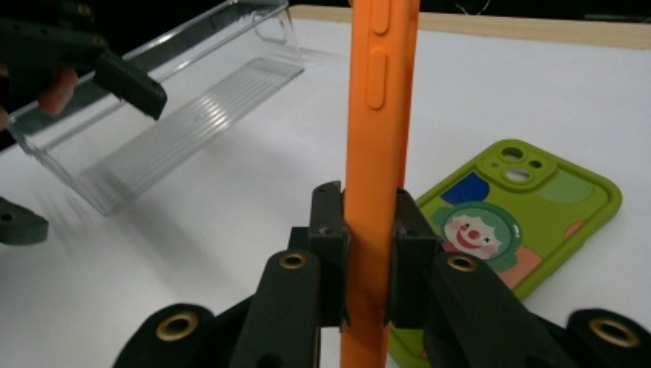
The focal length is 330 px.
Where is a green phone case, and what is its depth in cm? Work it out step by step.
Position in the image: (513, 210)
Endpoints: (475, 158), (567, 256)
Apparent size = √((567 − 475)² + (256 − 158)²) = 134 px
Real size ≈ 7.5 cm
Distance from the camera = focal length × real size / apparent size = 330 × 7.5 / 134 = 18.5 cm
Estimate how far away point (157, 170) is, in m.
0.31
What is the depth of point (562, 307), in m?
0.15
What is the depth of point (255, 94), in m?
0.36
